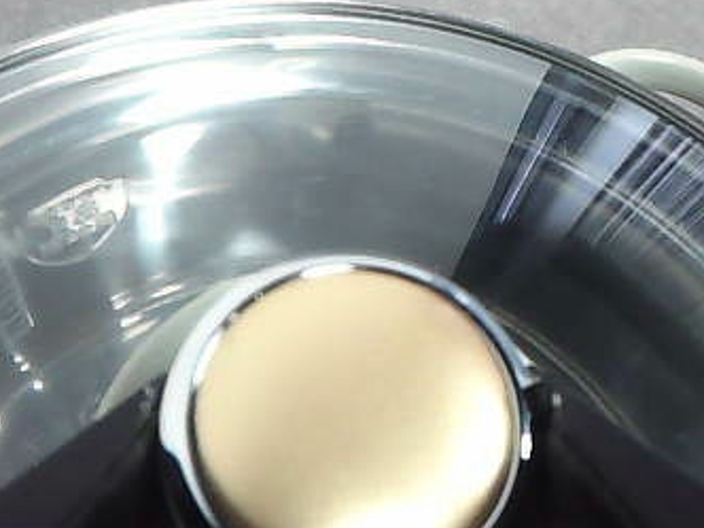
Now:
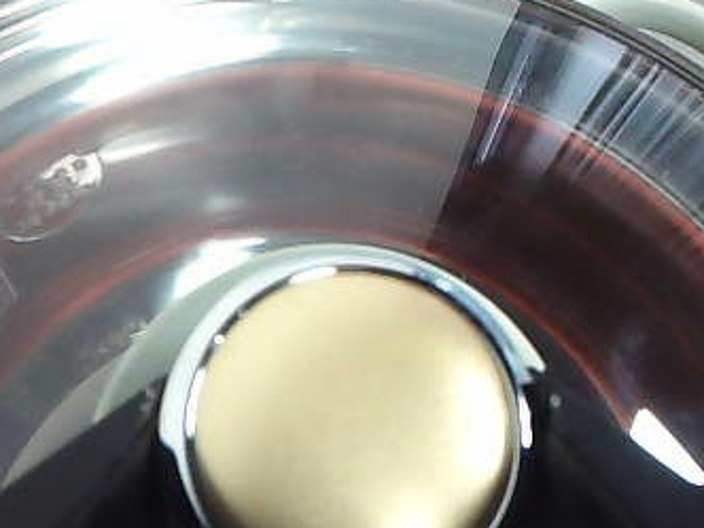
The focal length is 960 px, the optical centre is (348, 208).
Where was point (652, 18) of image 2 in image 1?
[670, 81]
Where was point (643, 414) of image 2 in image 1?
hidden
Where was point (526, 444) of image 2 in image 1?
moved
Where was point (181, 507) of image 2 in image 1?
on the gripper
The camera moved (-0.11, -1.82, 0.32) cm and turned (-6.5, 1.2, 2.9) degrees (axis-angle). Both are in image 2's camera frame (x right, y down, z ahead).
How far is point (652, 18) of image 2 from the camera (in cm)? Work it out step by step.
Same point in image 1: (670, 81)
Lens distortion: small
Corrected for the turn = (670, 81) rotated by (6.5, -1.2, -2.9) degrees = (645, -47)
Shift in y = -47 - 18 = -65 px
Pixels from centre = -47 - 208 = -255 px
Depth = (focal length × move down - pixels from centre × move ahead) / shift = (960 × (-1.82) - (-255) × 0.32) / (-65) = (-1747.2 - (-81.6)) / (-65) = -1665.6 / (-65) = 25.6 cm
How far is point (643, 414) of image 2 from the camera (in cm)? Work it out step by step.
Same point in image 1: hidden, so can't triangulate
Depth by eye ≈ 22.5 cm
